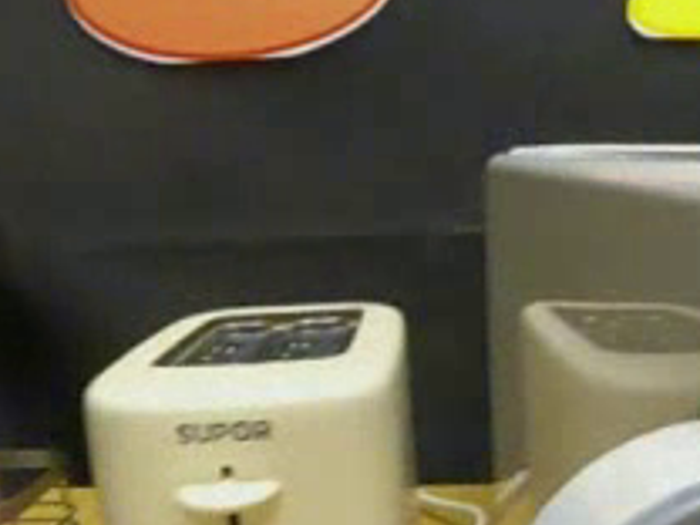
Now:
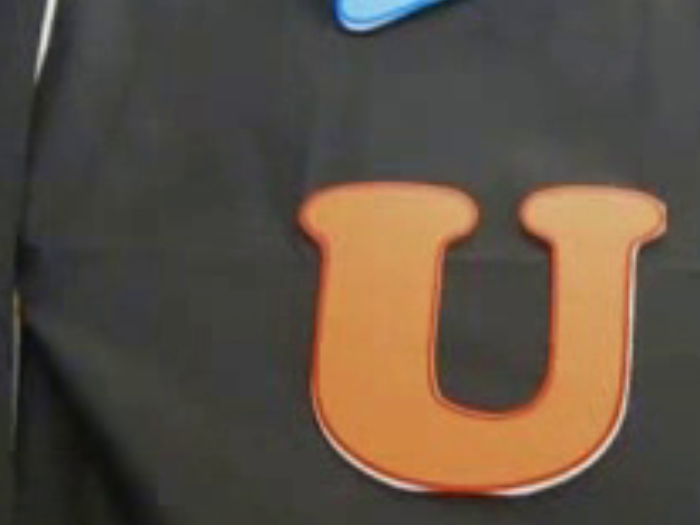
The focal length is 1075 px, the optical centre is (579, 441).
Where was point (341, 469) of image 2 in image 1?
[95, 52]
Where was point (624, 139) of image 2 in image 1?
out of view
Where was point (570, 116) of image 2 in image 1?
out of view
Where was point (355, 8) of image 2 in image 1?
out of view
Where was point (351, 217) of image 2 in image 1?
out of view
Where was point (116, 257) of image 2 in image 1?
out of view
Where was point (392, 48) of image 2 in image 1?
out of view
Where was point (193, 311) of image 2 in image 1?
out of view
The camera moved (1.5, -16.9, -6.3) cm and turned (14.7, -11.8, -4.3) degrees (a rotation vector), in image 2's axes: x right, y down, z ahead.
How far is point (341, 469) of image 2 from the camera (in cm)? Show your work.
Match in image 1: (95, 52)
Lens distortion: too large to triangulate
Depth ≈ 88.2 cm
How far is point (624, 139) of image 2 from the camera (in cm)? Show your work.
Match in image 1: out of view, so can't triangulate
Depth ≈ 91.1 cm
